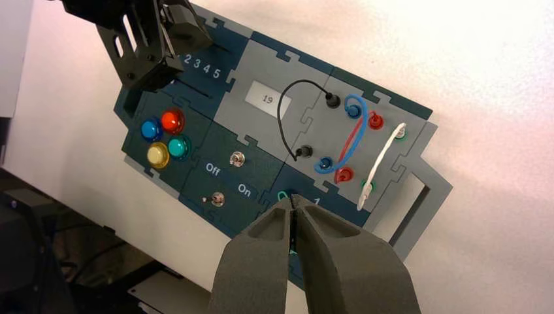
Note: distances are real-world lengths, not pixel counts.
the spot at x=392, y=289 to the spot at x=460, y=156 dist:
306 mm
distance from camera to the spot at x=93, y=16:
211 mm
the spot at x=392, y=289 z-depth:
70 mm
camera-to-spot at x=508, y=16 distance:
294 mm
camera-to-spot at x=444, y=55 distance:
316 mm
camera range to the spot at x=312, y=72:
282 mm
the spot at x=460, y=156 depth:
315 mm
